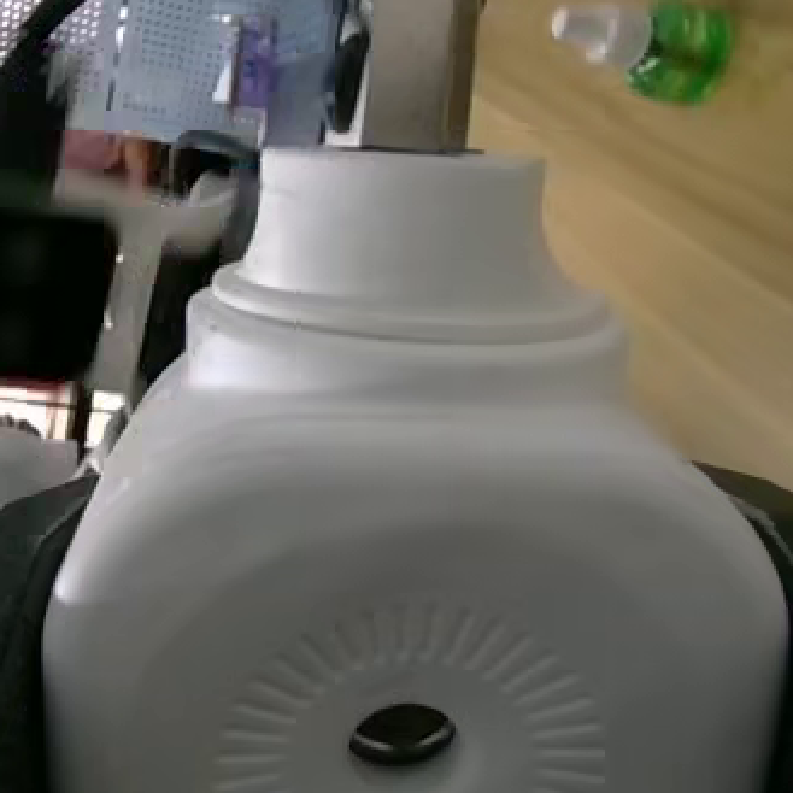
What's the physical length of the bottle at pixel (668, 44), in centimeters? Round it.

7 centimeters.

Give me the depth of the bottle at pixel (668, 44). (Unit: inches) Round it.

16 inches.

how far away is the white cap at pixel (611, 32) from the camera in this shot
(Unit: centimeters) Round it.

41 centimeters.

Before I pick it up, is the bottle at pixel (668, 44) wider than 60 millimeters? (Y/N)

N.

